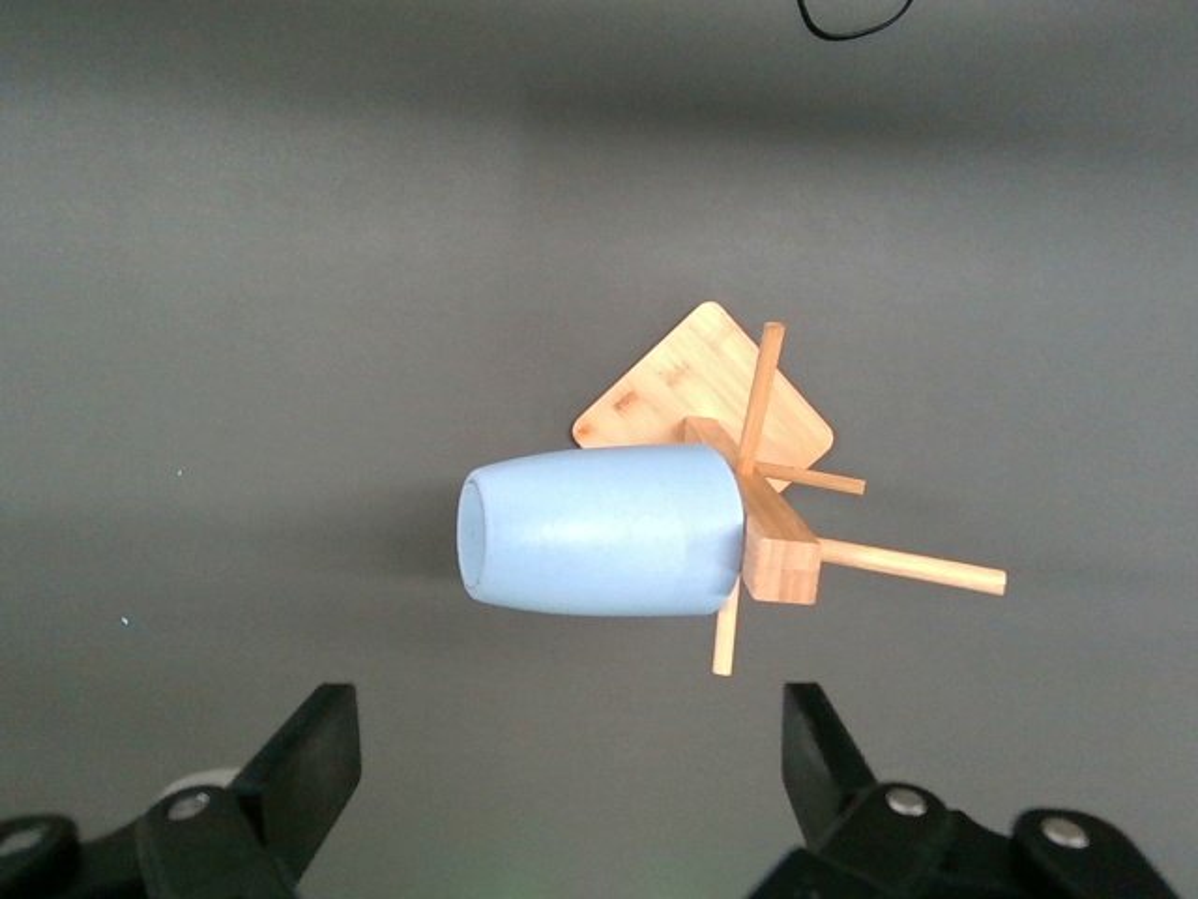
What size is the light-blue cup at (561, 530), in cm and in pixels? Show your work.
Actual span ≈ 11.3 cm
Opposite edges: (457, 530), (742, 530)
Apparent span = 742 - 457 = 285 px
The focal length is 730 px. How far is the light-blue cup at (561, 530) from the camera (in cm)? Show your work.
Distance from the camera = focal length × actual span / apparent span = 730 × 11.3 / 285 = 28.9 cm
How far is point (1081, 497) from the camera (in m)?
0.618
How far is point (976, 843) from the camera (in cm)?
10.2
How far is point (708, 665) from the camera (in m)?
0.654
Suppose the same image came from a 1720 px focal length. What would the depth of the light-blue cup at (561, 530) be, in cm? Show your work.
Distance from the camera = focal length × actual span / apparent span = 1720 × 11.3 / 285 = 68.2 cm
